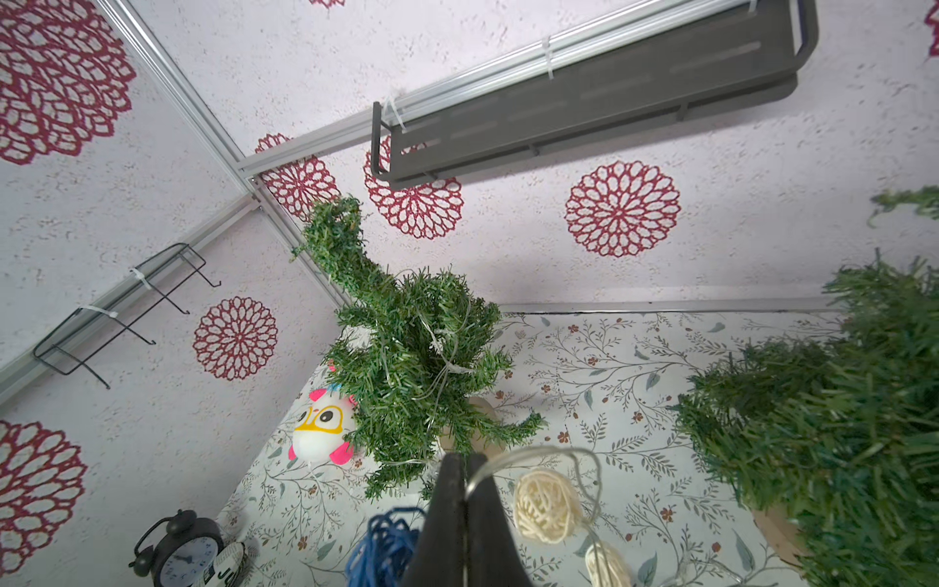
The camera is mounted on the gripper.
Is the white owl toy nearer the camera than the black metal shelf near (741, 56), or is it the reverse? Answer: black metal shelf
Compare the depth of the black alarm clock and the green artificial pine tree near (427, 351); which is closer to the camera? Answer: green artificial pine tree
